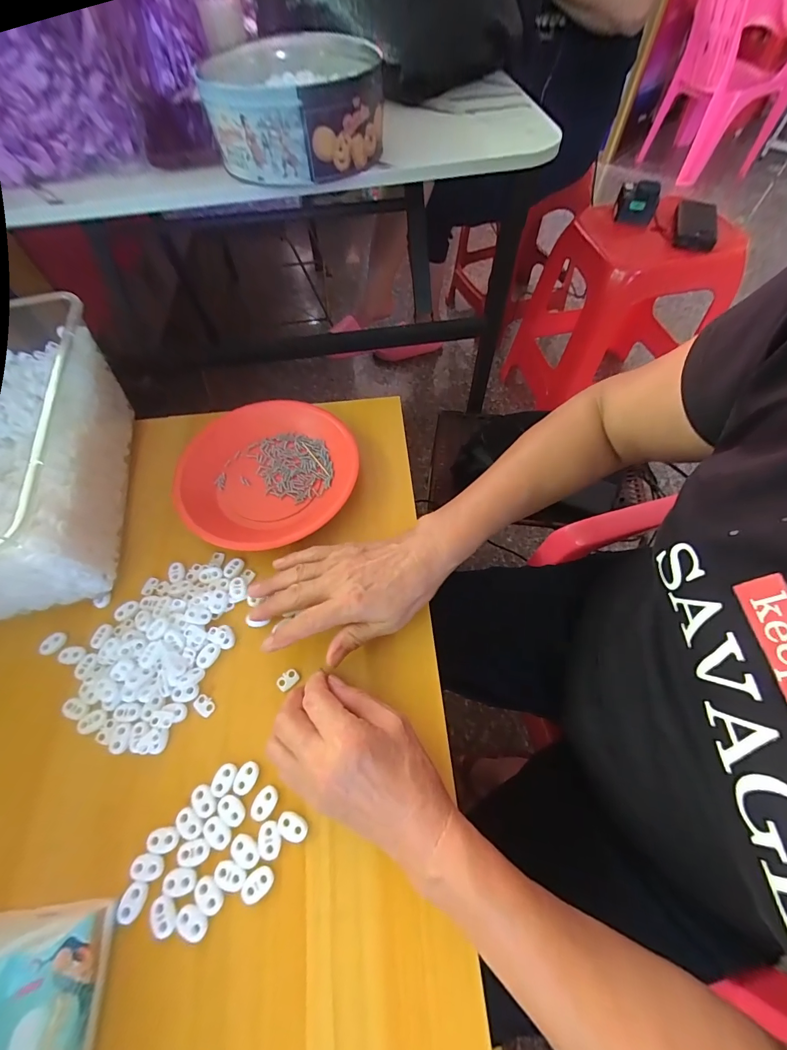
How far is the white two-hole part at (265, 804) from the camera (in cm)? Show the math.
Opposite edges: (273, 786), (255, 821)
Real size ≈ 3.0 cm
Size in the image = √((273 − 255)² + (821 − 786)²) = 39 px
Focal length ≈ 390 px
Depth = focal length × real size / size in the image = 390 × 3.0 / 39 = 30.0 cm
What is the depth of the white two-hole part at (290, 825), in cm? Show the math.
Opposite edges: (292, 811), (292, 843)
Real size ≈ 2.4 cm
Size in the image = 843 − 811 = 32 px
Depth = focal length × real size / size in the image = 390 × 2.4 / 32 = 29.2 cm
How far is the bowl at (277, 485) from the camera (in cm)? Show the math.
Opposite edges: (174, 476), (357, 475)
Real size ≈ 20.7 cm
Size in the image = √((357 − 174)² + (476 − 475)²) = 183 px
Depth = focal length × real size / size in the image = 390 × 20.7 / 183 = 44.1 cm
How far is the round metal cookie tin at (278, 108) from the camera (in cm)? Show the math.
Opposite edges: (200, 98), (384, 98)
Real size ≈ 21.0 cm
Size in the image = 384 − 200 = 184 px
Depth = focal length × real size / size in the image = 390 × 21.0 / 184 = 44.5 cm
